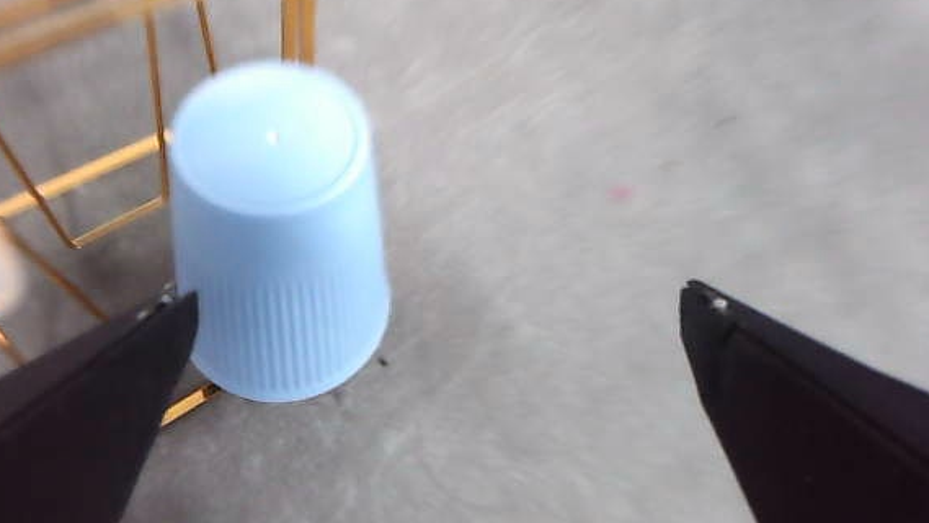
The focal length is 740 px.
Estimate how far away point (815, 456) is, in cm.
9.4
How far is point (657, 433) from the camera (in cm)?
33.5
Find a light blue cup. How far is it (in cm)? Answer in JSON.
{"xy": [276, 200], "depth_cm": 20.5}
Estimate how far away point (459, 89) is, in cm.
42.4
